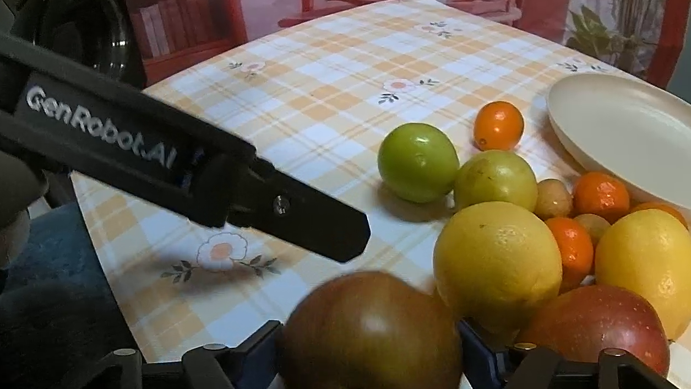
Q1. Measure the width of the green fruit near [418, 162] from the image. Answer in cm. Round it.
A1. roughly 5 cm

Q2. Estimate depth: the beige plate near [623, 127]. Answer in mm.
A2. Roughly 297 mm.

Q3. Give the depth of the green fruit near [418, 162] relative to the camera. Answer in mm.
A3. It's about 220 mm away.

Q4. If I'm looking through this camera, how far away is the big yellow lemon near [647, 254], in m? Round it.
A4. Around 0.15 m.

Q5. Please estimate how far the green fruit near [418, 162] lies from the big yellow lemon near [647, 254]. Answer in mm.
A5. Roughly 128 mm in a straight line.

